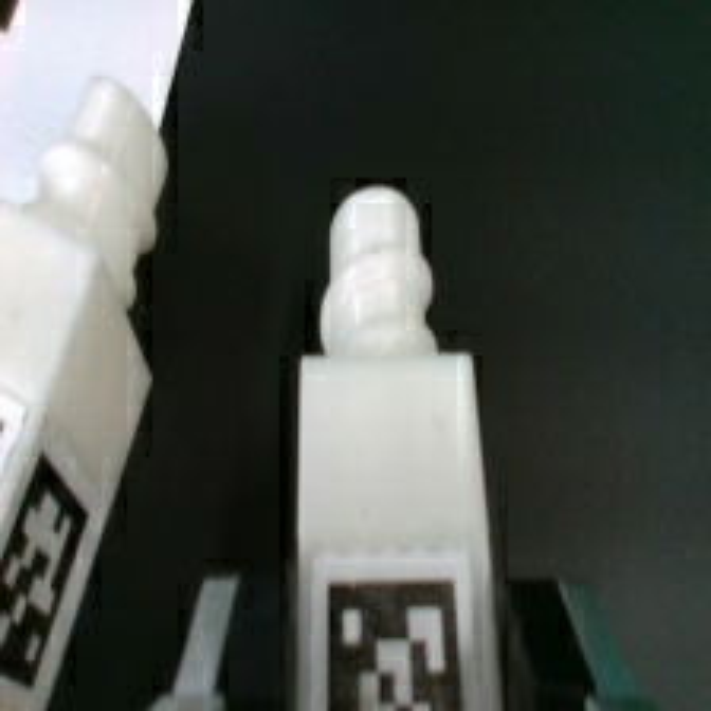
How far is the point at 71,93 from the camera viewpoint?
139mm

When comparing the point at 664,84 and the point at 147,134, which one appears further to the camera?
the point at 664,84

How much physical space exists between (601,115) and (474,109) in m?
0.038

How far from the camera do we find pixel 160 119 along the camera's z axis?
139 millimetres

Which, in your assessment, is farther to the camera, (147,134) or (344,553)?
(147,134)

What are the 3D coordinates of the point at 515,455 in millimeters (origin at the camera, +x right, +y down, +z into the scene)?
(36, 14, 118)

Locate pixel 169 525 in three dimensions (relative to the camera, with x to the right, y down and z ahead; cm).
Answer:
(-4.2, 2.2, 11.0)

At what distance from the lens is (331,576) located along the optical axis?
0.246 feet

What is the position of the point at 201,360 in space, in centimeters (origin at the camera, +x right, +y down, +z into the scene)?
(-3.8, 0.1, 12.1)

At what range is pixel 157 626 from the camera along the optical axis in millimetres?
104

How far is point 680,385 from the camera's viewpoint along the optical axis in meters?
0.126

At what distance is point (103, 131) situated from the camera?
0.107 meters

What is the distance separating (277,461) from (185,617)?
2.6 cm

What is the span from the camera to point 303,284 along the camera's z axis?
5.02 inches

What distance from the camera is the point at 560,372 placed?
12.5cm

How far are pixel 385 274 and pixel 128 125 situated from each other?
6.2 centimetres

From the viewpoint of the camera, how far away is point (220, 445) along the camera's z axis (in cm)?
11.5

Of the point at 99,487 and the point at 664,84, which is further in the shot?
the point at 664,84

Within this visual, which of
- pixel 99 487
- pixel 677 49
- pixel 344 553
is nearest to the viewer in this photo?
pixel 344 553

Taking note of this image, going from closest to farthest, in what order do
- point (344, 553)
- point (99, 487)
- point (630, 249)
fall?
point (344, 553)
point (99, 487)
point (630, 249)

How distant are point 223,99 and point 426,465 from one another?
0.307 ft

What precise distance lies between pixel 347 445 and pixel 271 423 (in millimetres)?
41

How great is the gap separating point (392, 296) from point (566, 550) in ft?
0.183
